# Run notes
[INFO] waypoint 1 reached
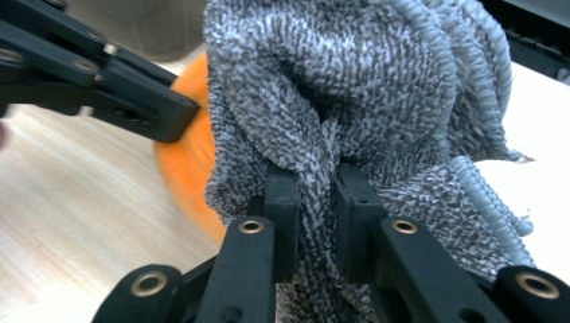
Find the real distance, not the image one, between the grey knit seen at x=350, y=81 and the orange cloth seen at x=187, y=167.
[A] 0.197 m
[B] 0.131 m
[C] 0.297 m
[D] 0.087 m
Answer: D
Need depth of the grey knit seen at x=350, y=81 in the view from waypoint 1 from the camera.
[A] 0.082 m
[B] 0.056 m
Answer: A
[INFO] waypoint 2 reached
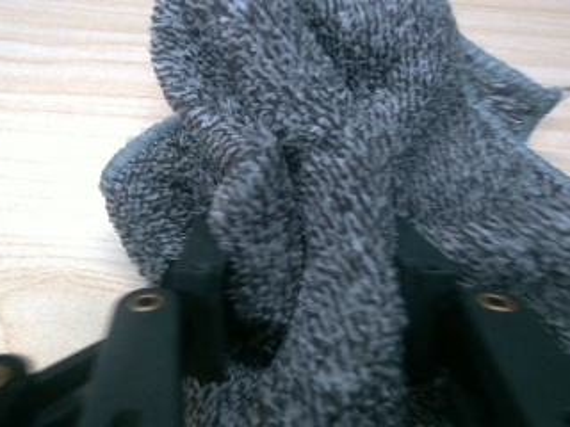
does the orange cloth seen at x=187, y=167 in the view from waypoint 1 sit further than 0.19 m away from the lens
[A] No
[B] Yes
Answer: A
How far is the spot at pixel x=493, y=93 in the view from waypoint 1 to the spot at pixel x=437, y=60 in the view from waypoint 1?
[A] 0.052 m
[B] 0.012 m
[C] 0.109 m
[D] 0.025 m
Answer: D
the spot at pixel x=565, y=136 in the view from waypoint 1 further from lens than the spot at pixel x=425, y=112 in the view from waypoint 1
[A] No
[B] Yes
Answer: B
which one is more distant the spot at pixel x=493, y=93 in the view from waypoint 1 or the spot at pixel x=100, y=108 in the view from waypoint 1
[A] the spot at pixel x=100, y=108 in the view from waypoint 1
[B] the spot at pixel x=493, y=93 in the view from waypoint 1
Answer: A
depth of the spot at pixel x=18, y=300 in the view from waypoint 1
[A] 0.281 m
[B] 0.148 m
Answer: B
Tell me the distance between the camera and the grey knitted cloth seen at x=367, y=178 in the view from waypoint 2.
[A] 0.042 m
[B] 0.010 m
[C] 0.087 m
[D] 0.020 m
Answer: C
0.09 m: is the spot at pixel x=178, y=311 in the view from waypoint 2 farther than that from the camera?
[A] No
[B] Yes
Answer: A
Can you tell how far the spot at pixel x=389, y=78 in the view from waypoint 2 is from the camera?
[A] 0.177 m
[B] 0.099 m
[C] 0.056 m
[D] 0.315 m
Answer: B
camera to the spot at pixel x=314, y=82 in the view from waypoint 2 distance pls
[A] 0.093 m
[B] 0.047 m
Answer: A
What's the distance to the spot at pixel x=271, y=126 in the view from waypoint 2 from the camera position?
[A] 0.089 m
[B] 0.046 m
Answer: A
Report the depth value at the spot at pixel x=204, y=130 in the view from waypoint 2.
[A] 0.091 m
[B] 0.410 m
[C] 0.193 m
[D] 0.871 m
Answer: A
